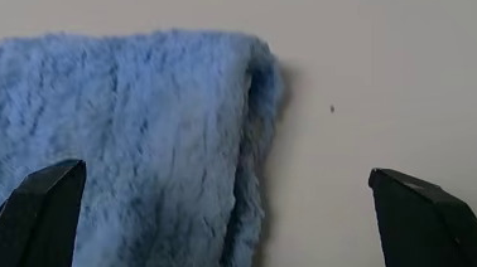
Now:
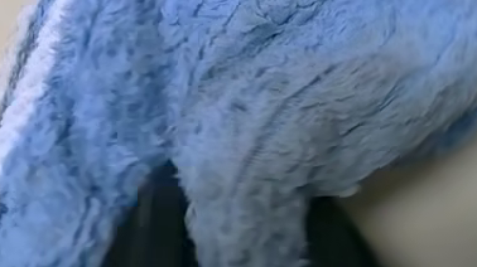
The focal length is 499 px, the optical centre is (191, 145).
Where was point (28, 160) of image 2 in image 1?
out of view
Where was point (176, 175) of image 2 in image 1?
hidden
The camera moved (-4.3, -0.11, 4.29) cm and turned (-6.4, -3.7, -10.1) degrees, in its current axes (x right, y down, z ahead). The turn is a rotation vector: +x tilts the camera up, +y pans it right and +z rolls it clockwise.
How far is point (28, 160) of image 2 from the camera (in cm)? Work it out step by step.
Same point in image 1: out of view, so can't triangulate
Depth by eye ≈ 11.1 cm
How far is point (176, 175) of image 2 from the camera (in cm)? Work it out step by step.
Same point in image 1: hidden, so can't triangulate
Depth by eye ≈ 10.4 cm
